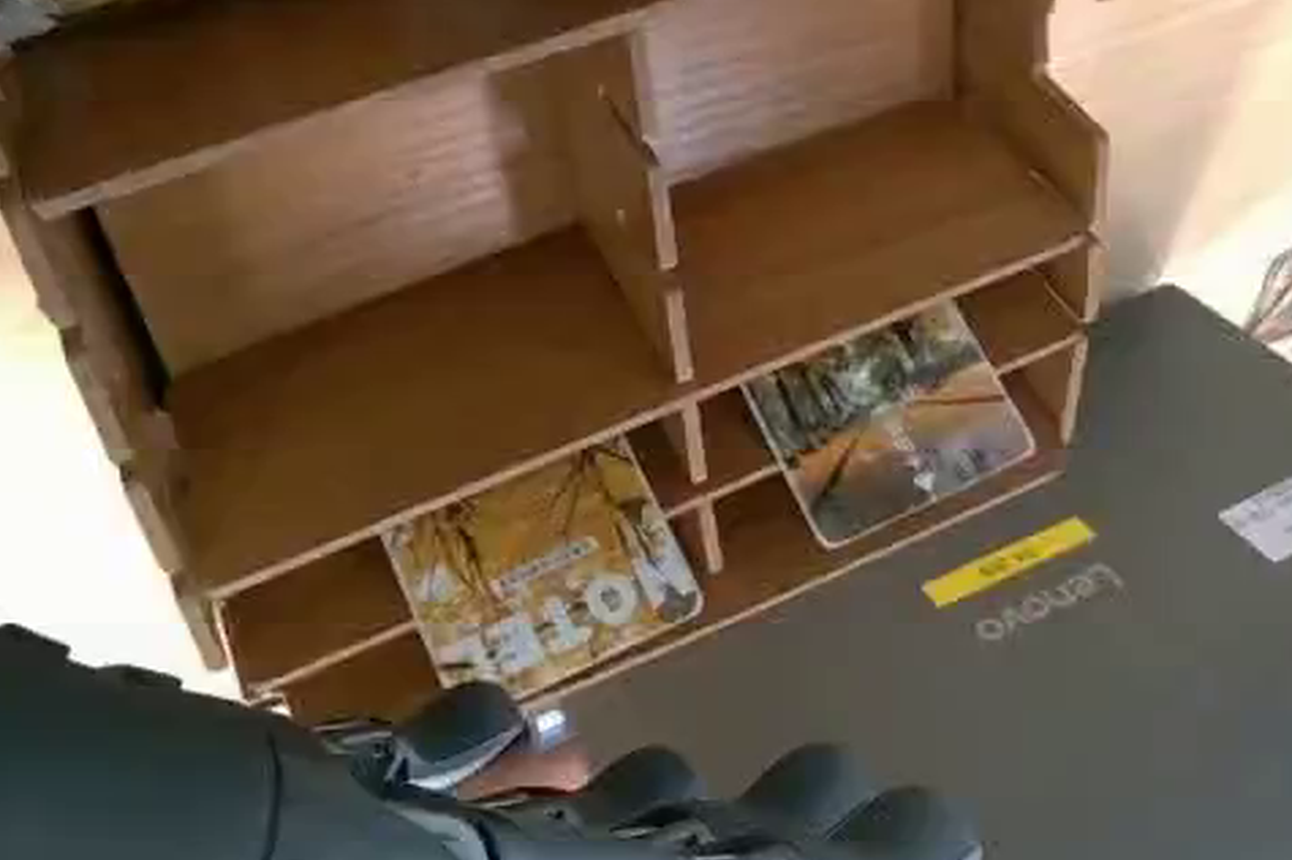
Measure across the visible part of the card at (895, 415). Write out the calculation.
True size ≈ 5.1 cm
Edge pixels: (788, 469), (992, 367)
Apparent size = sqrt((992 - 788)^2 + (469 - 367)^2) = 228 px
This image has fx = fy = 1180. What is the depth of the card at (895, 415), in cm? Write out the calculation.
Distance from the camera = focal length * true size / apparent size = 1180 * 5.1 / 228 = 26.4 cm
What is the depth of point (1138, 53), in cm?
40.0
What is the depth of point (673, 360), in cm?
22.7
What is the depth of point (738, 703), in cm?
39.9
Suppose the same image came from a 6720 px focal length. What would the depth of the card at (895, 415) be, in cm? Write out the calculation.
Distance from the camera = focal length * true size / apparent size = 6720 * 5.1 / 228 = 150.3 cm
